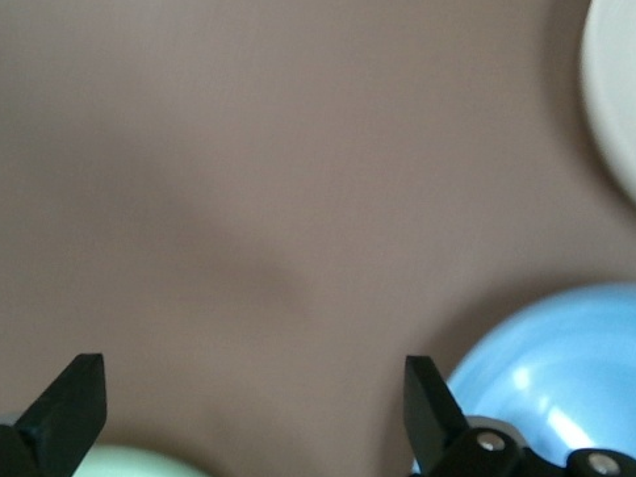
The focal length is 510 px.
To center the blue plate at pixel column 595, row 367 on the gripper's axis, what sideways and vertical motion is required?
160 millimetres right and 30 millimetres down
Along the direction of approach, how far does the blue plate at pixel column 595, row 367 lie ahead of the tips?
79 millimetres
